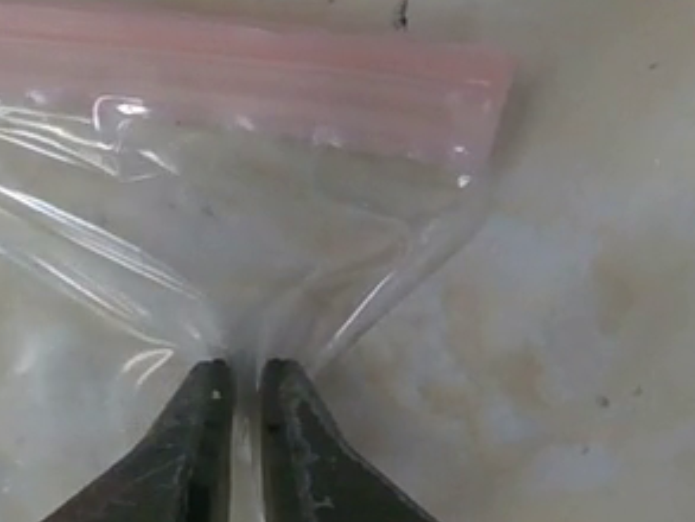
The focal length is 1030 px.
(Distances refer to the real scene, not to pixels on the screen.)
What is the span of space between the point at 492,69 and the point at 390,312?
38 mm

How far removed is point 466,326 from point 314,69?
4.4 cm

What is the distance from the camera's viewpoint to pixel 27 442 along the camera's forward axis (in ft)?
0.494

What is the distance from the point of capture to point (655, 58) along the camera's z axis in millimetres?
151

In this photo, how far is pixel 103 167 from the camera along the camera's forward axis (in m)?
0.144

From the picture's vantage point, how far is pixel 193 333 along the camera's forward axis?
0.493ft

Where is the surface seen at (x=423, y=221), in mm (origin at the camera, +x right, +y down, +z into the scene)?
(11, -6, 151)

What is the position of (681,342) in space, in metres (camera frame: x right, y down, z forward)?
(0.051, 0.012, 0.161)

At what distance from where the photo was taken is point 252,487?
6.11 inches

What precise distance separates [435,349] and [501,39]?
46 mm

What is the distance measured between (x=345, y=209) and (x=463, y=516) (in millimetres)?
52

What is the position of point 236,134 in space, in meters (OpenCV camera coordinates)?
(-0.016, -0.018, 0.145)

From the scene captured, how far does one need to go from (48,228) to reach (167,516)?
0.222 feet

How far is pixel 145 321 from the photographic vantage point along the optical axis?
0.149 metres

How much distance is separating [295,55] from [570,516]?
8.3 cm

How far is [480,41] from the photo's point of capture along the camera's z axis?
147 mm

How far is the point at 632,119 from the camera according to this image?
0.499 feet

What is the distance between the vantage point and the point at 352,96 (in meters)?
0.146
